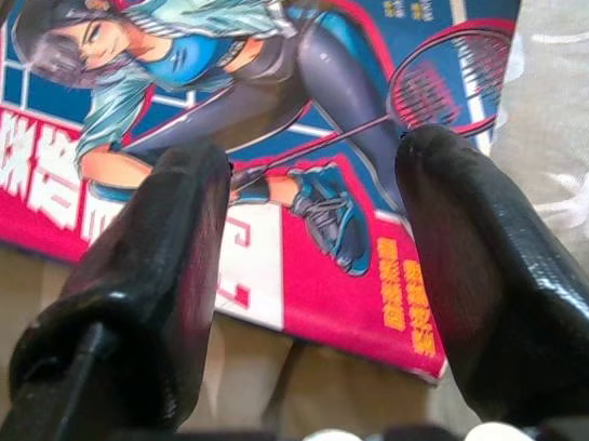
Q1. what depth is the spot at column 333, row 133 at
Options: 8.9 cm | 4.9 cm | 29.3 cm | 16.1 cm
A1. 16.1 cm

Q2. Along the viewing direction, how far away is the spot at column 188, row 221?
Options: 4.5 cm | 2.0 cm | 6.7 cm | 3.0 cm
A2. 6.7 cm

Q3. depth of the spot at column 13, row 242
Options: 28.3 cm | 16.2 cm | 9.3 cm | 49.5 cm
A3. 16.2 cm

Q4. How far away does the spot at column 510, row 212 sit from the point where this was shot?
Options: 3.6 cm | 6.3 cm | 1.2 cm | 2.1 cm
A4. 6.3 cm

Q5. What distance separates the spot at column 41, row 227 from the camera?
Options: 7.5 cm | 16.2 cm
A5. 16.2 cm

